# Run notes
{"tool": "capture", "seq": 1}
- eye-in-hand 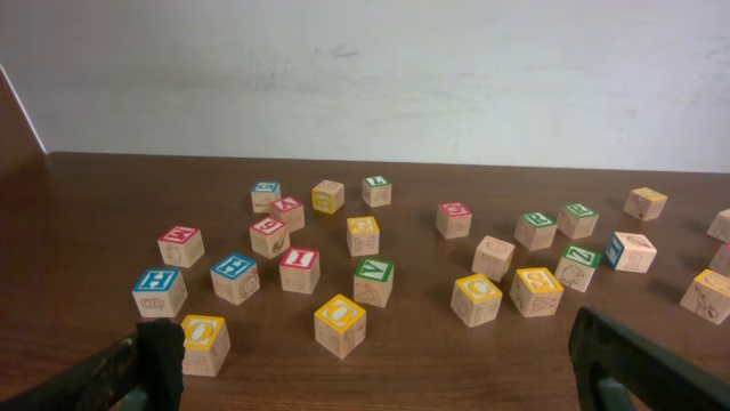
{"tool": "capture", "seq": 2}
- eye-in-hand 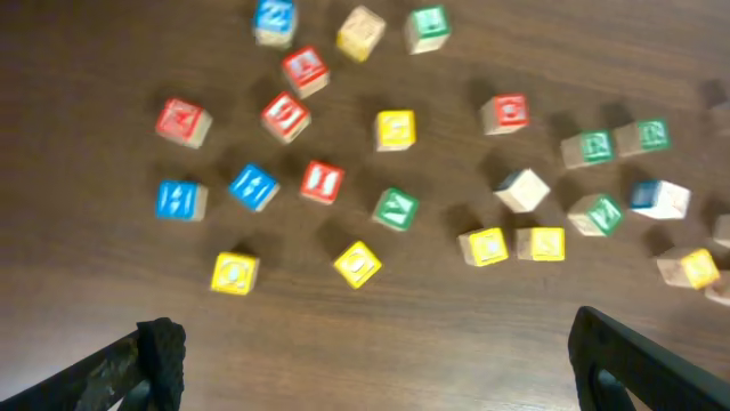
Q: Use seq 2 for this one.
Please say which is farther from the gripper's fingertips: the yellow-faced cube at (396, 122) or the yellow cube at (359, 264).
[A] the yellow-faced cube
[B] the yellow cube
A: A
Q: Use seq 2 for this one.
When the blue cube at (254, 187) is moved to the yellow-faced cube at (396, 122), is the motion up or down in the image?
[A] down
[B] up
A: B
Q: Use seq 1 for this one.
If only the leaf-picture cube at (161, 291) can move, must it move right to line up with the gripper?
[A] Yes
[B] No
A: A
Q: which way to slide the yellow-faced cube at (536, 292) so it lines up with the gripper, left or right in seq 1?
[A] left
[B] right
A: A
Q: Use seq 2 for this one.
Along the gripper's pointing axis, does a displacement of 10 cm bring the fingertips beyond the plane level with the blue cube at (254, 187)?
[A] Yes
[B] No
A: B
